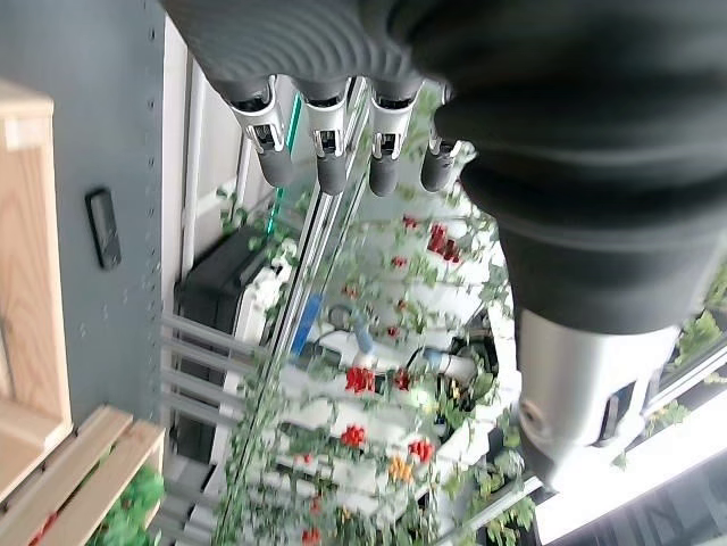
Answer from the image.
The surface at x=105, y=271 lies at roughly 62 cm from the camera.
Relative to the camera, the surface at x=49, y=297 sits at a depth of 35 cm.
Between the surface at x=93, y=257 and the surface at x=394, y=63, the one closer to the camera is the surface at x=394, y=63.
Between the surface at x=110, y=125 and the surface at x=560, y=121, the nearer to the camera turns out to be the surface at x=560, y=121.
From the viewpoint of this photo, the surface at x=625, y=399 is 9 cm away.
